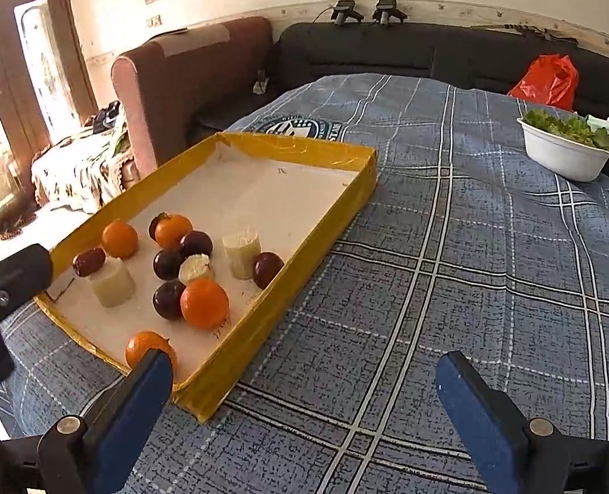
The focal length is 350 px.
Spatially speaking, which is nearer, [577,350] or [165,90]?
[577,350]

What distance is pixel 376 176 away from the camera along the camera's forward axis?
1.283 ft

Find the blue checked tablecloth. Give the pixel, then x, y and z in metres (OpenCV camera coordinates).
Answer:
[479, 295], at (0.136, 0.037, 0.244)

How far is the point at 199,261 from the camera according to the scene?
10.88 inches

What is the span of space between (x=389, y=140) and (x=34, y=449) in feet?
1.525

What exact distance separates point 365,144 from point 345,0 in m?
1.537

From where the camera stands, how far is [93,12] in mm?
2127

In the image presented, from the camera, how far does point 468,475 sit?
142mm

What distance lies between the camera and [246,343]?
0.204m

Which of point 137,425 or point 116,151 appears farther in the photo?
point 116,151

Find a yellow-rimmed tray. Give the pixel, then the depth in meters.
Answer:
(354, 188), 0.313 meters

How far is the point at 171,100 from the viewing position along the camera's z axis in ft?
4.340

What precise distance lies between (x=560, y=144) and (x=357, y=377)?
35.1 centimetres

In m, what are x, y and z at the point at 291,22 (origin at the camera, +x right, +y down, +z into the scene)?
(-0.074, -1.298, 1.706)

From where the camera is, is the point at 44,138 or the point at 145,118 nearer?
the point at 145,118

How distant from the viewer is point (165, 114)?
1325 mm

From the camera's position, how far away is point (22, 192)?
2276 mm

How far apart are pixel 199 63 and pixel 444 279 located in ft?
4.999

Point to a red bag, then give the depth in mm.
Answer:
(548, 81), 831 mm

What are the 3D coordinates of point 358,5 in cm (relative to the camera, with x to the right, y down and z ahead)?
(28.2, -126.2, 147.5)
